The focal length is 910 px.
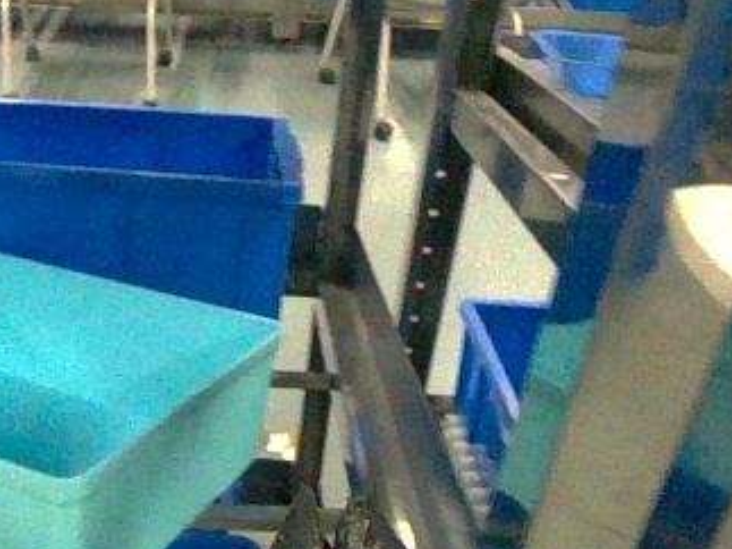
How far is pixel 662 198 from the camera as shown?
0.800 ft

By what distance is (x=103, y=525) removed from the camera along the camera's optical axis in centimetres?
44.6

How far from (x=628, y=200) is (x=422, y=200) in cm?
80.3

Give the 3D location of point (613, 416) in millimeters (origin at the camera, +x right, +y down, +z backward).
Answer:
(72, 42, -280)

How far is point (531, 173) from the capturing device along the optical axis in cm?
69.8

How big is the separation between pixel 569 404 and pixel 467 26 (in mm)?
725

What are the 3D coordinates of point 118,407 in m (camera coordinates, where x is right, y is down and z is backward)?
(-0.189, 0.102, -0.677)

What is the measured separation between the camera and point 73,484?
41.3 centimetres

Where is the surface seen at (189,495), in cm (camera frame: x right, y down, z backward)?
(-10.9, 13.7, -54.8)

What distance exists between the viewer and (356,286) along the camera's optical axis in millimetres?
955

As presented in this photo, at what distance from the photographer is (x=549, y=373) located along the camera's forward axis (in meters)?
0.29

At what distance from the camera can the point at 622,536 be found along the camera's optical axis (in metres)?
0.31

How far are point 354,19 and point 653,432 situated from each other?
2.485ft

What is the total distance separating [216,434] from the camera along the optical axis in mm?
562

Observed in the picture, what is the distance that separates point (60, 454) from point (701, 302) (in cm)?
48.5

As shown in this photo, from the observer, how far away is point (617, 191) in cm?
25.2

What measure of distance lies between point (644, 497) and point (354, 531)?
0.756 feet

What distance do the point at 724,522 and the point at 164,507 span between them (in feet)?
0.99

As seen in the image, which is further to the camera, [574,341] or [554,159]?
[554,159]
